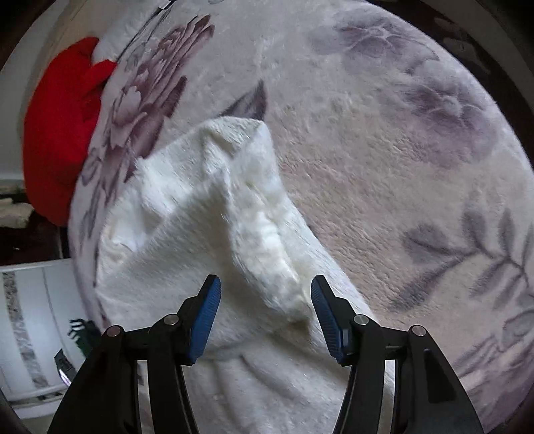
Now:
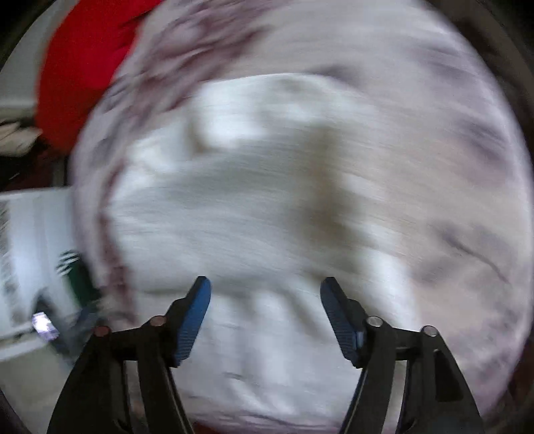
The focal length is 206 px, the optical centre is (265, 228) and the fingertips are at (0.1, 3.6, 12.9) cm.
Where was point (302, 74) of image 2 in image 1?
[222, 115]
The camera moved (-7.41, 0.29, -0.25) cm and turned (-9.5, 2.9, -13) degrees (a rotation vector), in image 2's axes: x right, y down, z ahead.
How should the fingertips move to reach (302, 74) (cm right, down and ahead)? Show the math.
In image 1: (222, 115)
Lens distortion: too large to triangulate
Depth by eye ~ 19.9 cm
Right of the camera ~ 4.6 cm
Down from the camera ~ -19.0 cm
From the fingertips = (right, down, depth) - fingertips = (4.6, -19.0, 19.9) - (0.1, 3.6, 12.9) = (4.5, -22.6, 7.0) cm
Between the fingers? no
